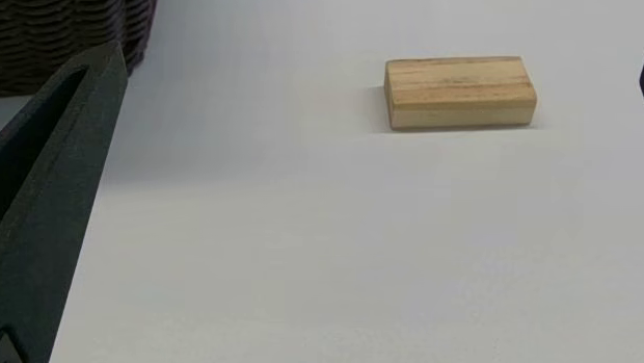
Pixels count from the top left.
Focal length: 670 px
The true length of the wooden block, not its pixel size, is 73 mm.
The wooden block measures 36 mm across.
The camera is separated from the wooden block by 331 mm.
